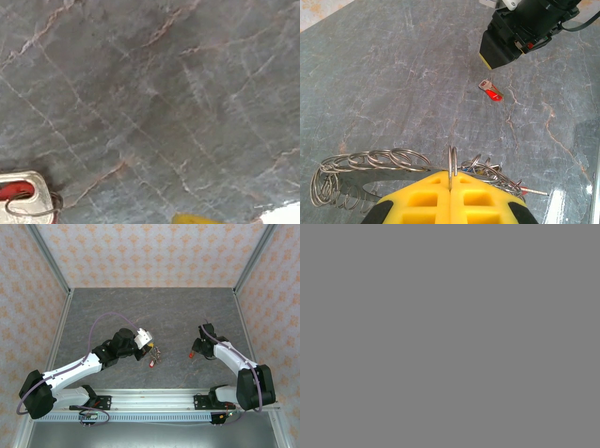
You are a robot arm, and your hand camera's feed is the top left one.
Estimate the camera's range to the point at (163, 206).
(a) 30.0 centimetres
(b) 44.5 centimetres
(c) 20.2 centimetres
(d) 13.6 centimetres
d
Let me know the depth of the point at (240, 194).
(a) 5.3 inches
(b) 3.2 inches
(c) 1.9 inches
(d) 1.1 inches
a
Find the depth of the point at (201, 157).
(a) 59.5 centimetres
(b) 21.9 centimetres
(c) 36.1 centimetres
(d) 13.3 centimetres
d
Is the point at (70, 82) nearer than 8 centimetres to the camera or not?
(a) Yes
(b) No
b
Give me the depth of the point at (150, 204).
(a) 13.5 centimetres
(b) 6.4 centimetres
a
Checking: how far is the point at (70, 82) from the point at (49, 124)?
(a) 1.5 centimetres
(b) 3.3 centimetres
a
